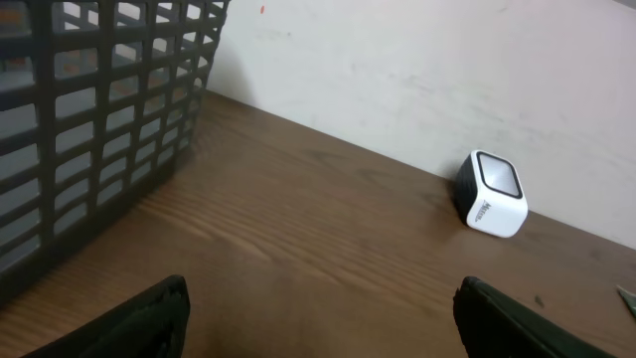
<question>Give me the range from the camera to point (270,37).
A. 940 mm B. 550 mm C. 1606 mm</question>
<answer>B</answer>
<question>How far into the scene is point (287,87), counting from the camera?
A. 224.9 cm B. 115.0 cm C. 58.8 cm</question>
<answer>C</answer>
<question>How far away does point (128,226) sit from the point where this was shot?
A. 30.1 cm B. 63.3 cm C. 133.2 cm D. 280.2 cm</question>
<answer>A</answer>
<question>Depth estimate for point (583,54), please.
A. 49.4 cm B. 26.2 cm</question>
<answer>A</answer>
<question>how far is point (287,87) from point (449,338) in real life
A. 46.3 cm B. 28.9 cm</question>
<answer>A</answer>
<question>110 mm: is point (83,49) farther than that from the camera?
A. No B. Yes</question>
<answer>B</answer>
